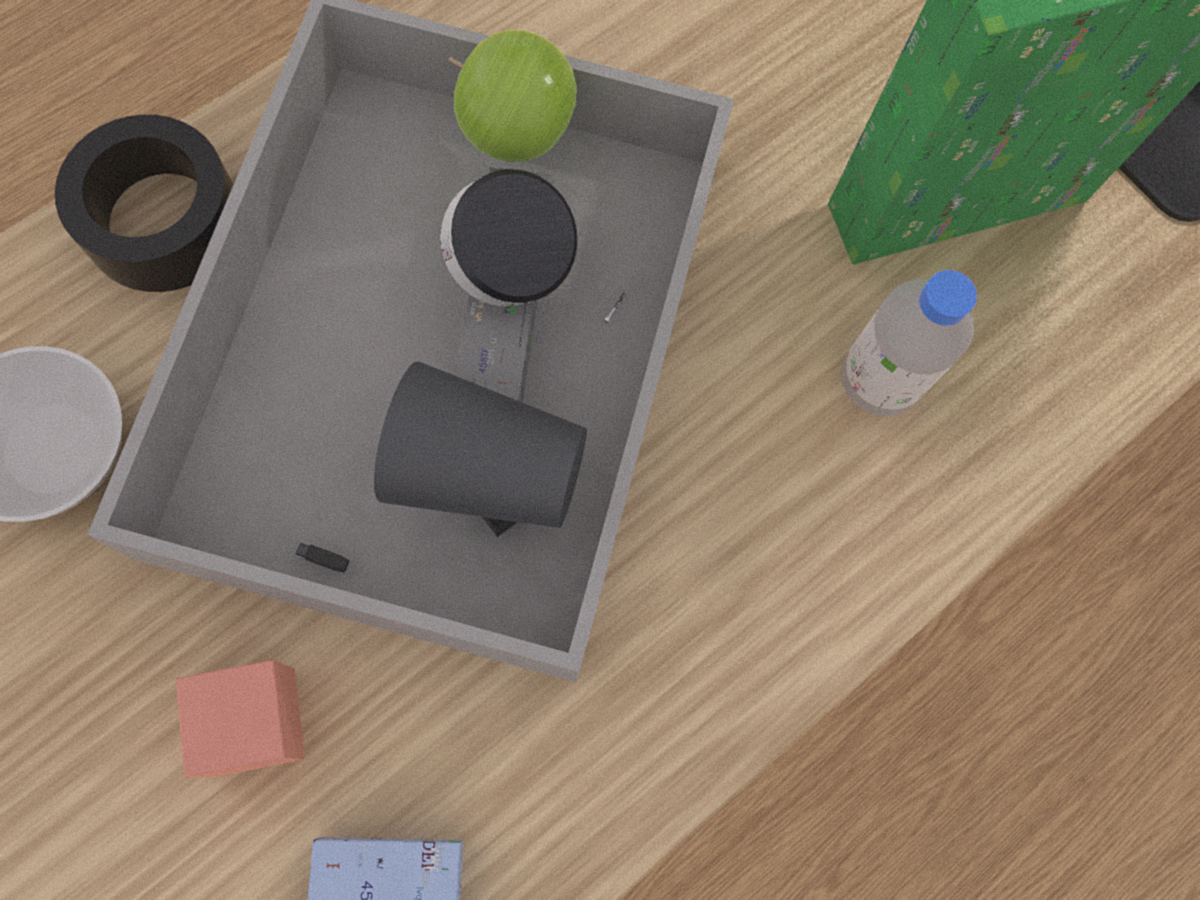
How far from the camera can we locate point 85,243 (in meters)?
0.725

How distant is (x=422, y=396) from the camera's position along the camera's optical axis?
634 mm

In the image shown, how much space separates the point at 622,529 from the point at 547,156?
0.940ft

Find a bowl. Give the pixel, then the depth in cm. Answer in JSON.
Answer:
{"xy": [53, 431], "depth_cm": 73.2}

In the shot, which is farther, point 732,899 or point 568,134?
point 732,899

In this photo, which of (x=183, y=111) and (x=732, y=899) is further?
(x=183, y=111)

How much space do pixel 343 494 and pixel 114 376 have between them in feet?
0.595

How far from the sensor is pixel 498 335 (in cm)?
72.7

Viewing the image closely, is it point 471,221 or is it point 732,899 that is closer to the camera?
point 471,221

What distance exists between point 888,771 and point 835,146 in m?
0.819

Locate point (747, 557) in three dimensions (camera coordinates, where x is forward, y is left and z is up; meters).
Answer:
(0.733, -0.099, -0.072)

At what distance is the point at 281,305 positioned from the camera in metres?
0.767

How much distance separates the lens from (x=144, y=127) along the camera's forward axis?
2.465 feet

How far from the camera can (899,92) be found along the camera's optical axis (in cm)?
65.8

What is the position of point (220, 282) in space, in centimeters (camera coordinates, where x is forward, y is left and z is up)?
(71.1, 24.7, 10.9)

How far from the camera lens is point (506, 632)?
0.708 meters

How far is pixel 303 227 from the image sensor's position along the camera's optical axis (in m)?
0.785

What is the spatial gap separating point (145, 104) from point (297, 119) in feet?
3.056
